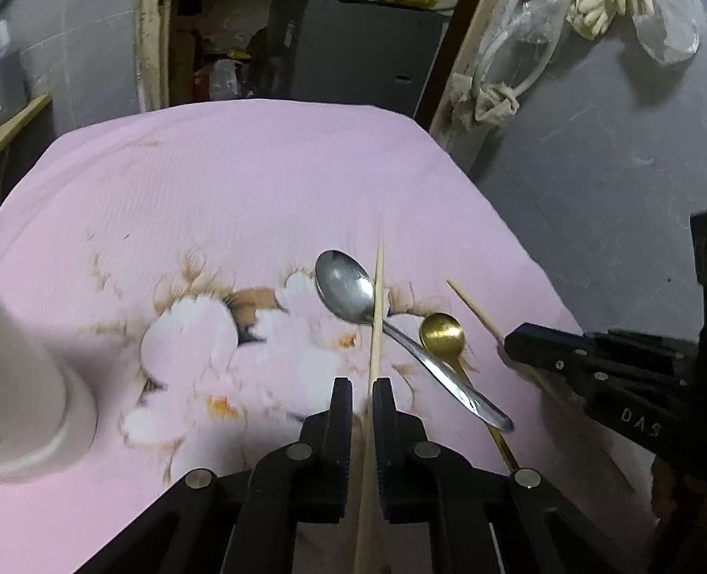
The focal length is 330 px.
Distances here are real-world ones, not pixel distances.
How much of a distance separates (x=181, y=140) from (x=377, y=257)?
0.200 m

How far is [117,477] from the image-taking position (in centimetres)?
9.6

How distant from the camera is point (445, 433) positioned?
0.139 meters

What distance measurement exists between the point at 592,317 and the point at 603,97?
1.568 ft

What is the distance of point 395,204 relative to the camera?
0.817 ft

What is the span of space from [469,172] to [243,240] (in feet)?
2.856

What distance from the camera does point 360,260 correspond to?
0.203 meters

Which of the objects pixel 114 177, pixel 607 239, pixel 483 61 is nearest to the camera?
pixel 114 177

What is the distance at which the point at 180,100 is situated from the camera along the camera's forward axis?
3.708 feet

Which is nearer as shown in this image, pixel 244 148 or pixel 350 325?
pixel 350 325

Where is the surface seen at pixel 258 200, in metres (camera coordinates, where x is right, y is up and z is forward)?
(-0.066, 0.060, 0.214)

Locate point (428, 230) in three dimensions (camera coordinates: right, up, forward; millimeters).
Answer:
(56, 43, 239)

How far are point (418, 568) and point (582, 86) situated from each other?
2.667ft

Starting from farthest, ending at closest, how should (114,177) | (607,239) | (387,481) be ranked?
(607,239) > (114,177) > (387,481)

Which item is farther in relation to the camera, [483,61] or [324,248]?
[483,61]

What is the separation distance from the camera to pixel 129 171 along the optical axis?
0.200 metres

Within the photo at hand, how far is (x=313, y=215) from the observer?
0.714ft

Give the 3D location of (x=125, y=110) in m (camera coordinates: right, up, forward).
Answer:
(-0.458, 0.362, 0.464)

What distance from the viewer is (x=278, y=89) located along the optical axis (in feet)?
3.325

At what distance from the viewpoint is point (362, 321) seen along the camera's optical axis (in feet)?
0.573

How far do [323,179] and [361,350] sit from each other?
14.7 cm

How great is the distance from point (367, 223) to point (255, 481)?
188 millimetres

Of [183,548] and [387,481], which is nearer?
[183,548]
